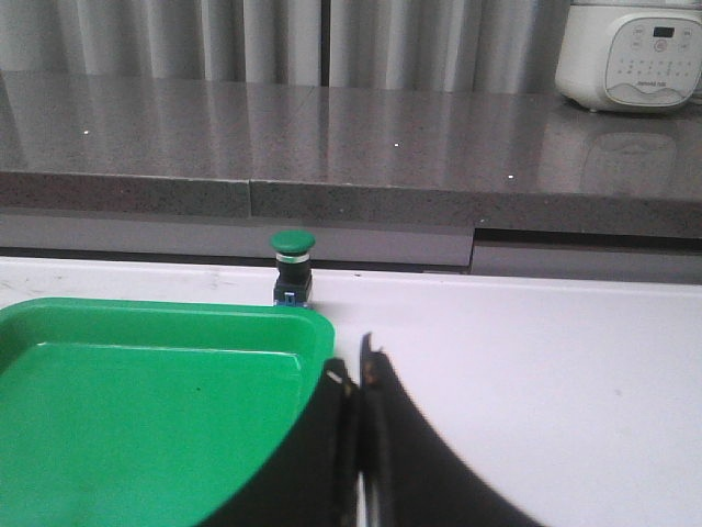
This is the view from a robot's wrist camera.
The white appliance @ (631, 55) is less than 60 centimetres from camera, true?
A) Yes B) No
B
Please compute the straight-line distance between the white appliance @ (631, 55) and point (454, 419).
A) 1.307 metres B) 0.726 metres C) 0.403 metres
B
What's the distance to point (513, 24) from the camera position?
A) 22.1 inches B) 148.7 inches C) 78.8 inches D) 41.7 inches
D
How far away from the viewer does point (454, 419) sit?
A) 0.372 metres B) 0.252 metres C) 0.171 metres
A
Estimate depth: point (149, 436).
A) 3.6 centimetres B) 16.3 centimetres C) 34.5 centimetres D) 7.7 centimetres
C
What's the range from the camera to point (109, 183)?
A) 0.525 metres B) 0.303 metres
A
